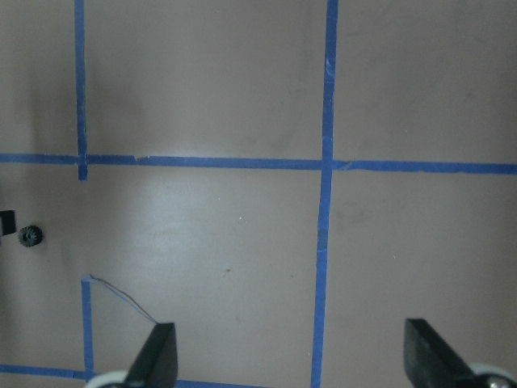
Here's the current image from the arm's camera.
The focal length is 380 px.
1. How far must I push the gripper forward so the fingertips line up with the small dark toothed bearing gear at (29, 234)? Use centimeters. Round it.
24cm.
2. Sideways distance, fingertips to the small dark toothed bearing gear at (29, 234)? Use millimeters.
257mm to the left.
